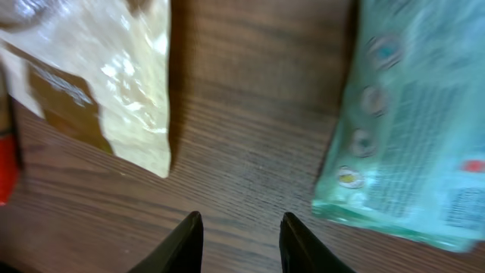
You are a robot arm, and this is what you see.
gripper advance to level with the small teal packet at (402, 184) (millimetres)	35
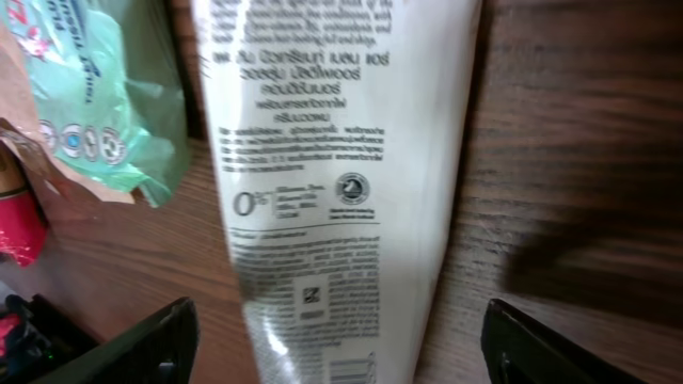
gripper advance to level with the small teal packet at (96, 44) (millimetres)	60
